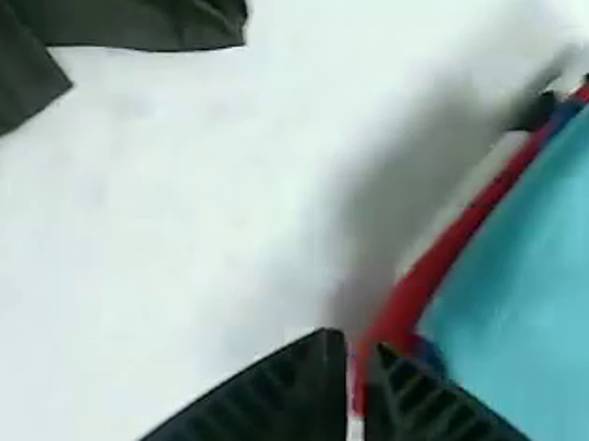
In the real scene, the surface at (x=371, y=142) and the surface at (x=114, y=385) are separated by 11.9 centimetres, point to point.
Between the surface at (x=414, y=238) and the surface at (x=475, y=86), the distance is 6.2 centimetres.
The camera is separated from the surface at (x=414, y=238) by 30.2 centimetres.
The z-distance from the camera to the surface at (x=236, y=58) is 29.1 centimetres.
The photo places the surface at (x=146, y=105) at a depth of 28.4 centimetres.
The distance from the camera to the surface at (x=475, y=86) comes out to 30.9 centimetres.
